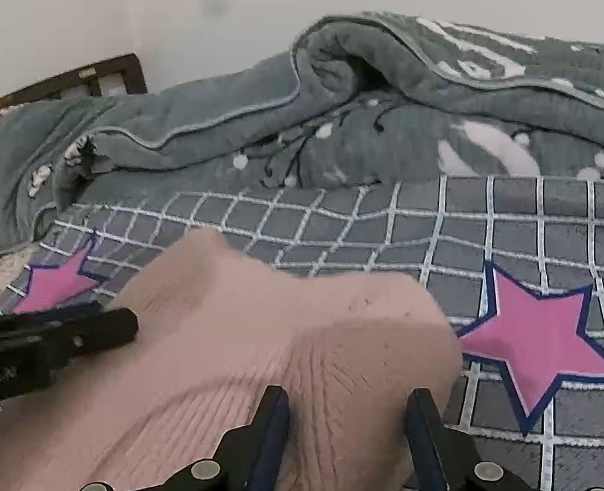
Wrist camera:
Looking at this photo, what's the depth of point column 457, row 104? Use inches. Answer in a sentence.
I'd estimate 12.8 inches.
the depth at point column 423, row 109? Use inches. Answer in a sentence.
It's 13.4 inches away.
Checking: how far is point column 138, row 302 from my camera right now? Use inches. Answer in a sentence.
The camera is 8.8 inches from point column 138, row 302.
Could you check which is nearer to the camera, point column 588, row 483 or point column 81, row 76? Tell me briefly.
Point column 588, row 483, by the look of it.
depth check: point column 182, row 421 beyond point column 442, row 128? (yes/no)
no
